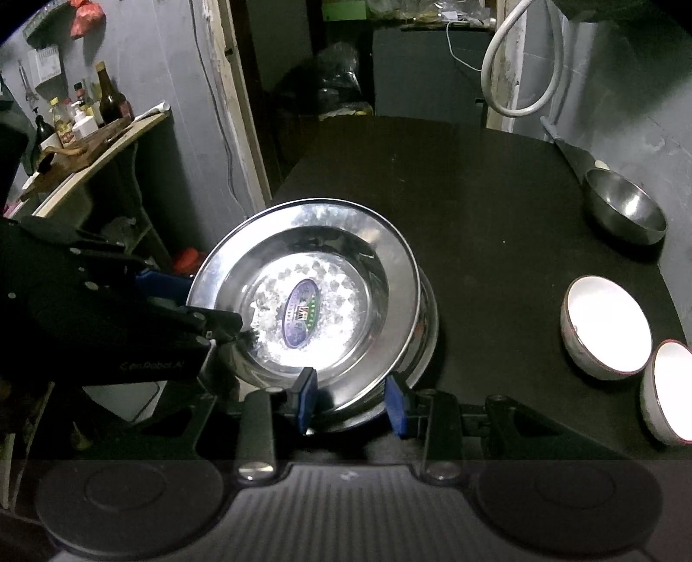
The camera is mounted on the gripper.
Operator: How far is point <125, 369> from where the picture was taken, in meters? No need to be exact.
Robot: I'd estimate 0.11 meters.
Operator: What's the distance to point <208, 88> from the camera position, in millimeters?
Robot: Estimated at 706 millimeters.
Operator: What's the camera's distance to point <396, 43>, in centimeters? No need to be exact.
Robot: The depth is 80 centimeters.
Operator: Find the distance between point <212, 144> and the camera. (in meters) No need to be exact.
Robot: I'd estimate 0.86 meters.
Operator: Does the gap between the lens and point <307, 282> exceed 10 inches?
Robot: no
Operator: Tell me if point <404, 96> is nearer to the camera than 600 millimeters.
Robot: no
